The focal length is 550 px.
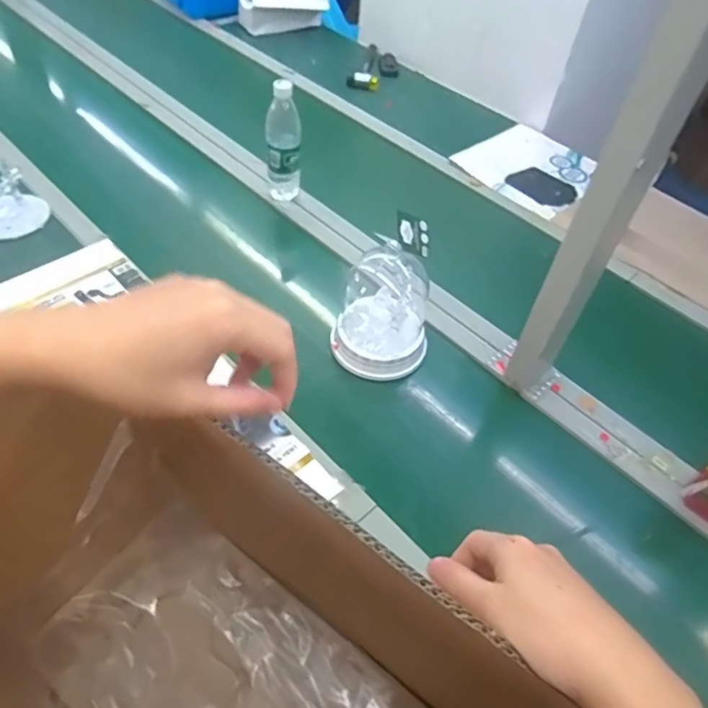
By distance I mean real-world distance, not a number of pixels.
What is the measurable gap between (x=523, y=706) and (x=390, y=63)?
5.119 ft

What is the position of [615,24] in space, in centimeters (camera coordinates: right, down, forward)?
(57.8, -72.8, 122.4)

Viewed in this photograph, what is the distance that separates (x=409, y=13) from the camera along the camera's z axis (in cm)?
150.7

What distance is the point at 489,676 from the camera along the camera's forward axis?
496 mm

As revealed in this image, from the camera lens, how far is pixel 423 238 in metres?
0.825

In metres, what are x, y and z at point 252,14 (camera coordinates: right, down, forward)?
(-0.292, -0.979, 1.594)

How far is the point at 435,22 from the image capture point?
1481 mm

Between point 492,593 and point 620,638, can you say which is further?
point 492,593

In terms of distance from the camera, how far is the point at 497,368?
889 millimetres

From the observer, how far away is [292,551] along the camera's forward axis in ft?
1.941

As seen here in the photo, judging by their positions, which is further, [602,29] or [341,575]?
[602,29]

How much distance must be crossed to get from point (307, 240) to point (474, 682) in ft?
3.280

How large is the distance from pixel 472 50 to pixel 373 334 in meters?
1.014

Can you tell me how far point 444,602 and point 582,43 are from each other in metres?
1.364

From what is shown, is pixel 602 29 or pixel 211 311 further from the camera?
pixel 602 29

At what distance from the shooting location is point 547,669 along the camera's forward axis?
0.896 feet

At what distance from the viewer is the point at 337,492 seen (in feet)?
2.418

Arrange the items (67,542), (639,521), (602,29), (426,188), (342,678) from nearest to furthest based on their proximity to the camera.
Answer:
(67,542) → (342,678) → (639,521) → (602,29) → (426,188)

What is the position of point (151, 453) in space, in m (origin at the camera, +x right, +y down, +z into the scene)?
(-0.186, 0.091, 0.510)

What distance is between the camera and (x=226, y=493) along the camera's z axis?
0.595 meters

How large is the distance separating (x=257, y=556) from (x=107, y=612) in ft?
0.544

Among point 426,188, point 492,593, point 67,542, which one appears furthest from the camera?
point 426,188

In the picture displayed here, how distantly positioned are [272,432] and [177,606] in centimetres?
25.4
